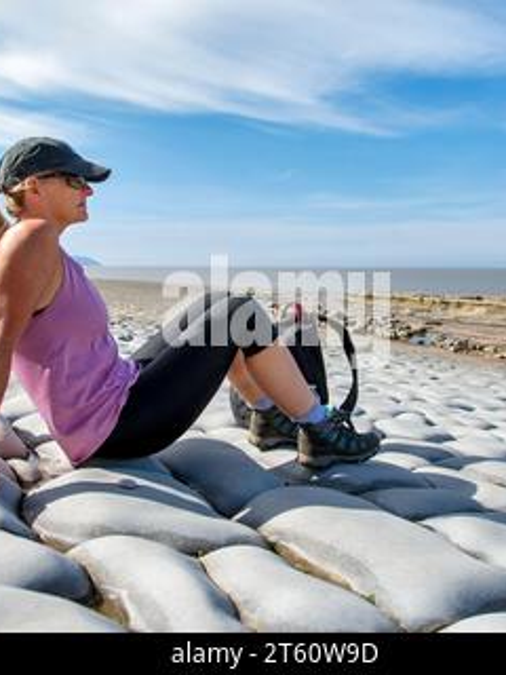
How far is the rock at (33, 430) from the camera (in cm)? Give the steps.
Edge pixels: (24, 415), (40, 444)
Physical size ≈ 16.5 cm
Size in pixels = √((40 − 24)² + (444 − 415)²) = 33 px
Focal length ≈ 750 px
Depth = focal length × physical size ÷ size in pixels = 750 × 16.5 ÷ 33 = 375.0 cm
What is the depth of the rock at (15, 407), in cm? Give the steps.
Edge pixels: (0, 410), (36, 410)
Physical size ≈ 20.2 cm
Size in pixels = 36 − 0 = 36 px
Depth = focal length × physical size ÷ size in pixels = 750 × 20.2 ÷ 36 = 420.8 cm
